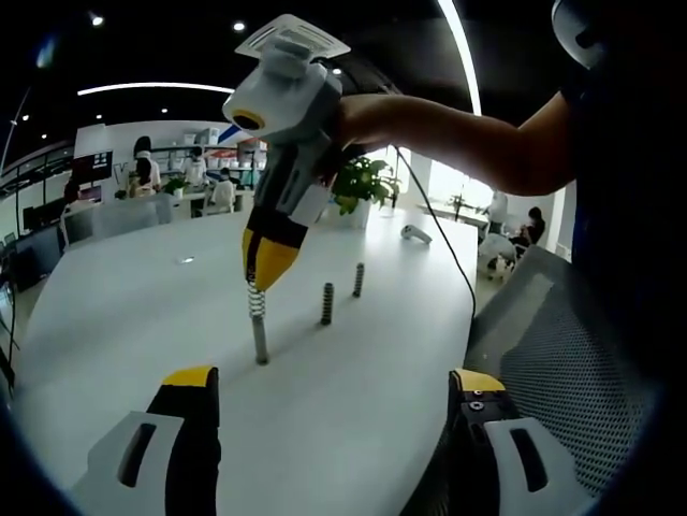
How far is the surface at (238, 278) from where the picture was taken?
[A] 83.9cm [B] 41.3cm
[B]
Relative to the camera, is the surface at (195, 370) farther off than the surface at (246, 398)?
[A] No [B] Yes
[A]
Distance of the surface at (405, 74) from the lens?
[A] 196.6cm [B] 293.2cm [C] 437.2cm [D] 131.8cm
[B]
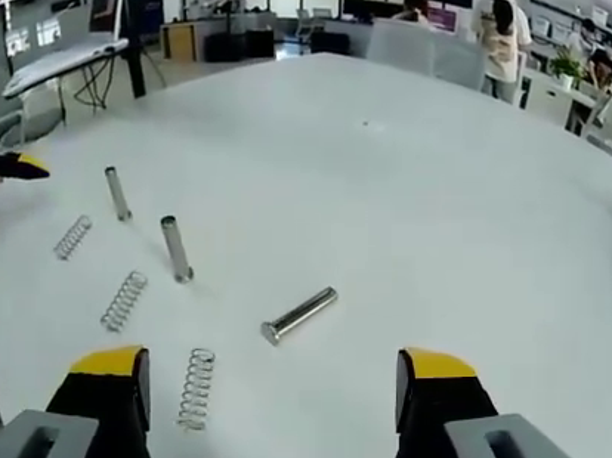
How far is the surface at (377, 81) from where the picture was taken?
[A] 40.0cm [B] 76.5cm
[B]
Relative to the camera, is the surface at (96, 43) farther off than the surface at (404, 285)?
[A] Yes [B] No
[A]
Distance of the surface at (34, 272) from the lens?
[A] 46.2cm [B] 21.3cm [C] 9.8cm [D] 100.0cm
[B]
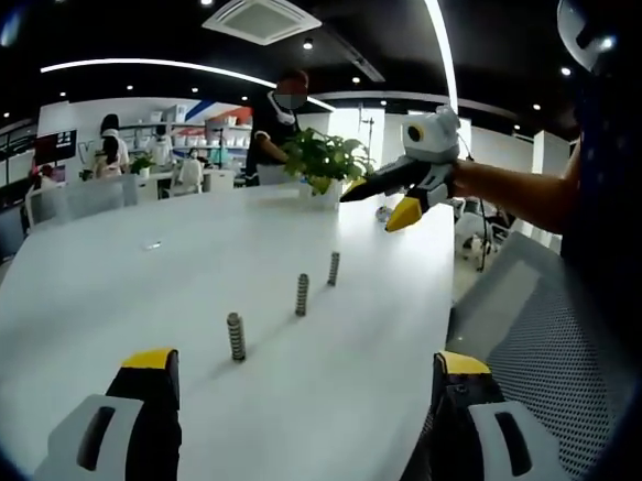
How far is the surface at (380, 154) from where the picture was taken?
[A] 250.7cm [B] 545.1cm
[B]
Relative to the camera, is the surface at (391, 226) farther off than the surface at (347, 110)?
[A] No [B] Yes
[A]
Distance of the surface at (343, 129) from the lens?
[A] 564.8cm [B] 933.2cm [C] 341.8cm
[A]
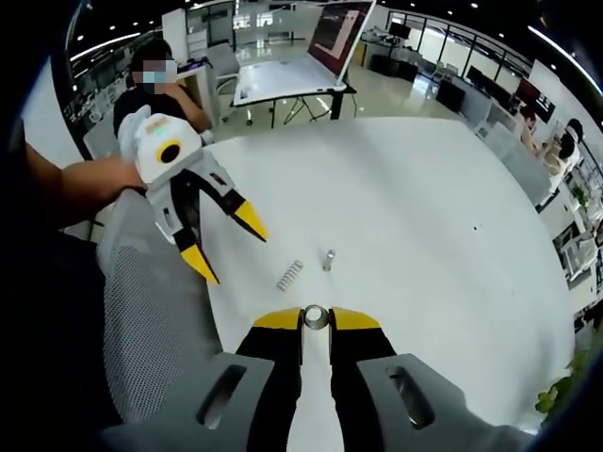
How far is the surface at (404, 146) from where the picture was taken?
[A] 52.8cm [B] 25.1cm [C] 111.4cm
[A]
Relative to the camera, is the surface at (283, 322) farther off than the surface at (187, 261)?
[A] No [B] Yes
[A]
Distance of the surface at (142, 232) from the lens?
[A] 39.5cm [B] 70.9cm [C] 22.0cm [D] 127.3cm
[C]
